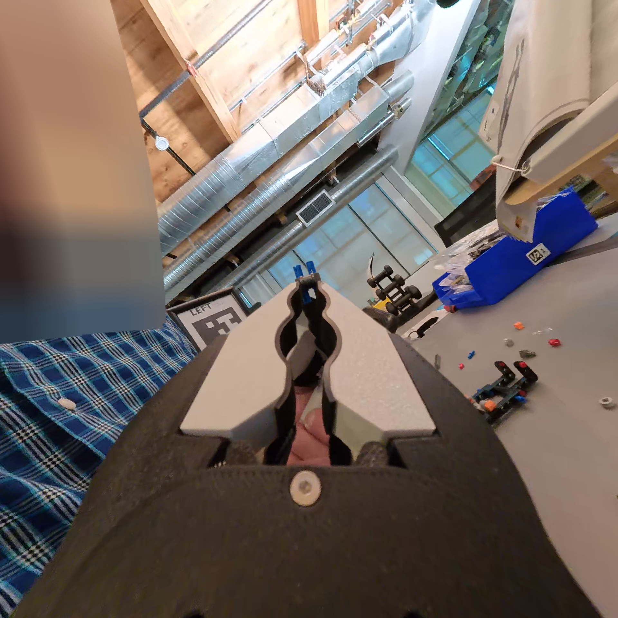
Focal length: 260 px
The camera sees the surface at (302, 213) at a depth of 4.75 meters.
Between the blue bin seen at (521, 260) and the grey bench seen at (551, 468), the one more in the foreground is the grey bench.
The surface at (324, 353) sits 0.23 meters from the camera.
The distance from the grey bench seen at (551, 468) to the plaid shirt seen at (67, 401) is 0.34 meters.
The plaid shirt seen at (67, 401) sits 0.17 meters from the camera.
Along the camera's viewing axis, the surface at (285, 196) is 3.64 meters out.
Of the surface at (598, 204) and the surface at (374, 173), the camera is farther from the surface at (374, 173).
